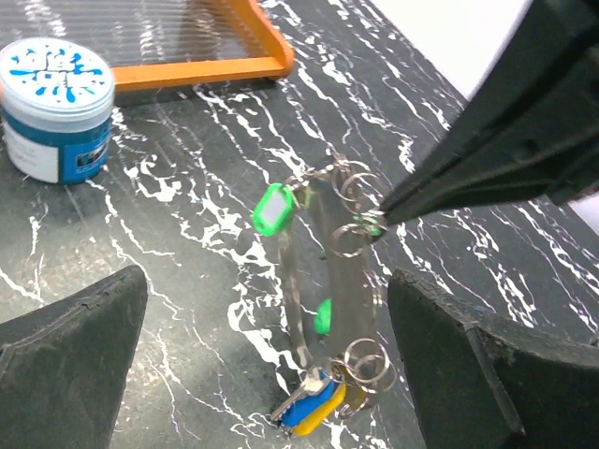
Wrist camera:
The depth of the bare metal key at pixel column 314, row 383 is 8.9 in.
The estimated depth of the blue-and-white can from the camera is 9.3 in.
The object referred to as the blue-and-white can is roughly 3.6 in long.
